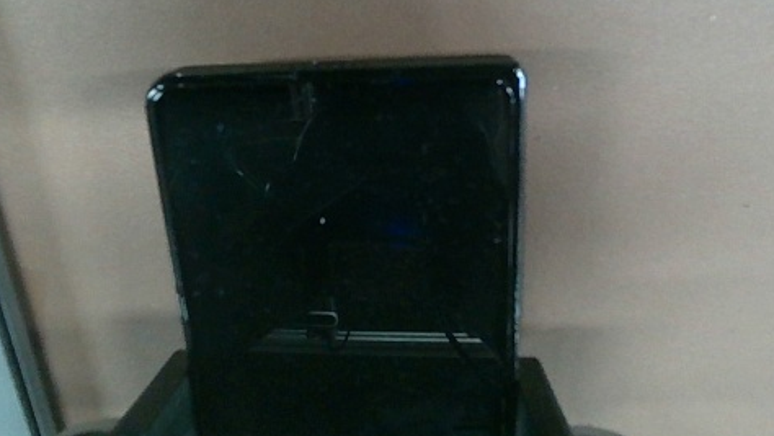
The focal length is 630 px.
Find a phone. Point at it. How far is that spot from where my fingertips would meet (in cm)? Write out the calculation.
Where the fingertips would meet: at (362, 379), depth ≈ 16.4 cm
Phone: at (340, 196), depth ≈ 12.3 cm
Forward = object depth - fingertip depth = 12.3 - 16.4 = -4.1 cm
Right of the fingertips ≈ -0.2 cm
Down from the fingertips ≈ -5.1 cm
Total distance = sqrt(forward^2 + right^2 + down^2) = sqrt((-4.1)^2 + (-0.2)^2 + (-5.1)^2) = 6.5 cm
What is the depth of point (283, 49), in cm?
13.2
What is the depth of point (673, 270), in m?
0.147
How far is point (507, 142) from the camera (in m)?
0.120
